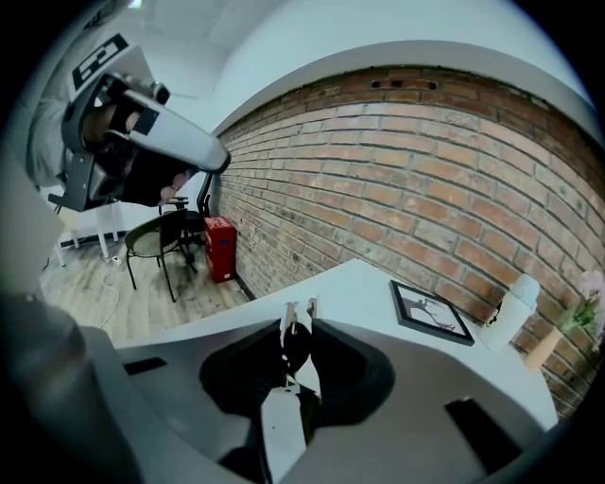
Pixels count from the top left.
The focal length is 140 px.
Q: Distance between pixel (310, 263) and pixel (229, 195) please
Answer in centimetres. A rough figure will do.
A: ~106 cm
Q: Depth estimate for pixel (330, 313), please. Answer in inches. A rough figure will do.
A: ~9 in
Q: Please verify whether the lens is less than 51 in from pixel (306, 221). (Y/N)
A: Y
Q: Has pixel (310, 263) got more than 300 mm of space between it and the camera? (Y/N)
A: Y
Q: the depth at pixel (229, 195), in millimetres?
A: ~1178 mm
